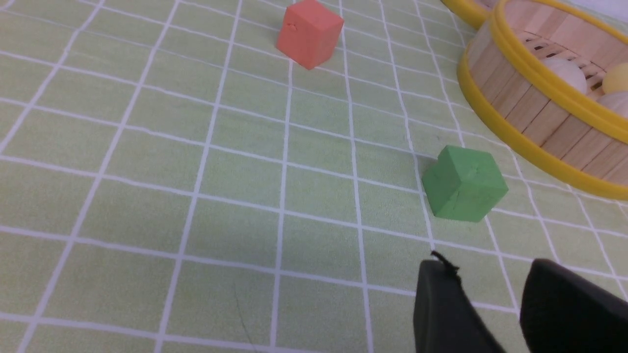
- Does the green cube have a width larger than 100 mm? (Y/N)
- N.
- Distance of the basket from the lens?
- 359 mm.
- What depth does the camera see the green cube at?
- 274 mm.
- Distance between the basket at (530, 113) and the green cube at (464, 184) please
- 131 mm.
